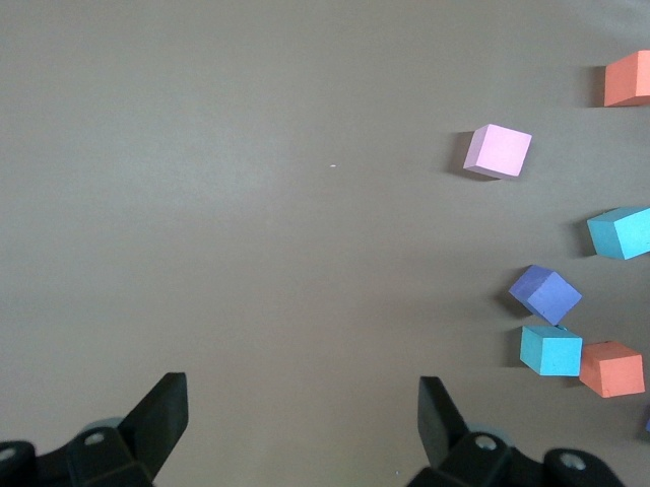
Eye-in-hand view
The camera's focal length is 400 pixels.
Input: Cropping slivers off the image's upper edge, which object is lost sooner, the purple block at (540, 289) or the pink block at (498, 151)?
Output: the pink block
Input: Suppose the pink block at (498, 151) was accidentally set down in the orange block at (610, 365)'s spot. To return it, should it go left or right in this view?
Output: left
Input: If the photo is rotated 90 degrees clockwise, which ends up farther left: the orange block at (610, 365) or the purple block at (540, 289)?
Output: the orange block
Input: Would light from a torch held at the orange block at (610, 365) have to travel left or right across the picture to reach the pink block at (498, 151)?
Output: left
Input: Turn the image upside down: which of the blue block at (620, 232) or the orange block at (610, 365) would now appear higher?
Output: the orange block
